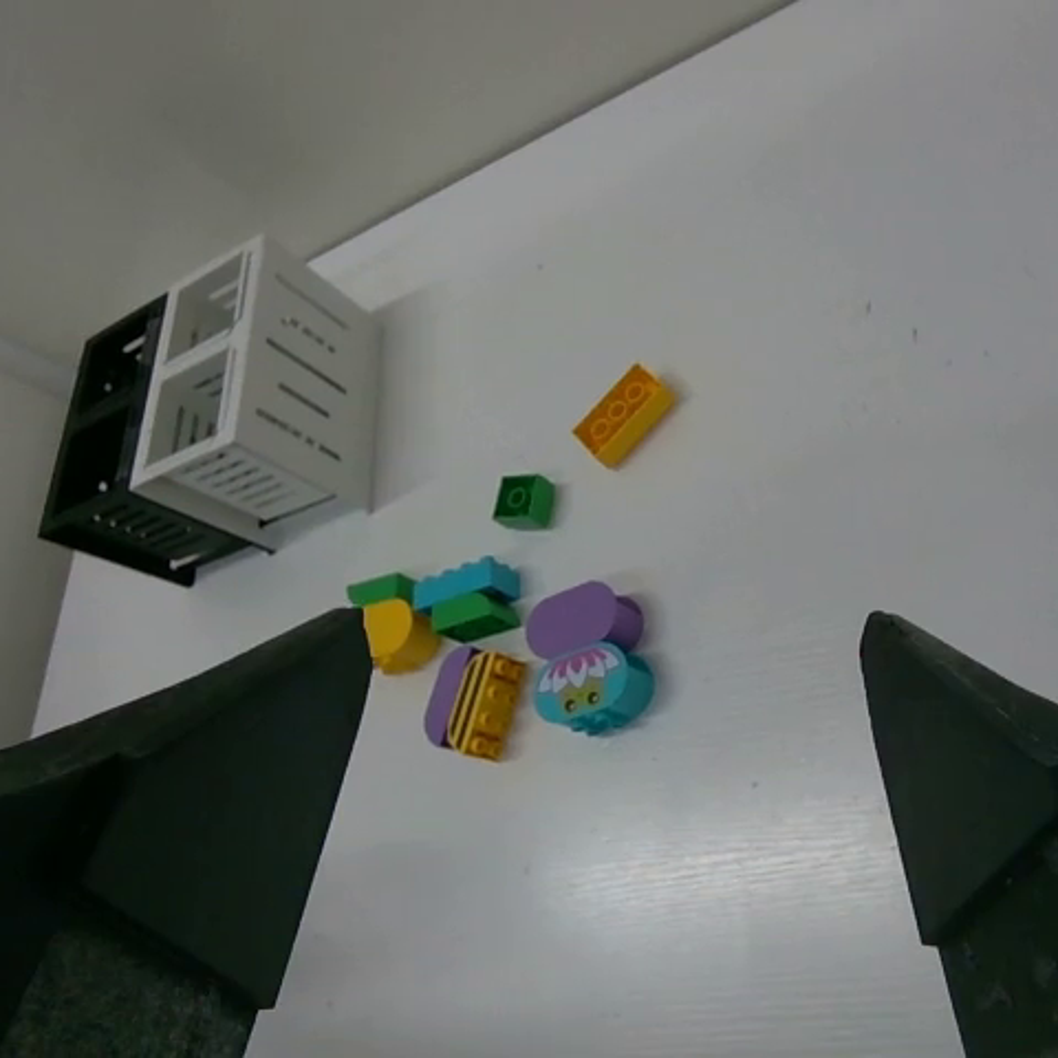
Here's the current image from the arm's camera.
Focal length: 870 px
(1) I'd like the real length of the orange brick located at x=627, y=413, please. I need it in centimetres.
Solution: 6.6
(2) Can I get the width of the orange brick located at x=627, y=413? I need it in centimetres.
Solution: 3.8
(3) The small green brick located at x=521, y=501 less wide than 9 cm?
Solution: yes
(4) At what distance from the camera does the orange brick located at x=627, y=413 appear? I need it in centimetres.
Solution: 55.3
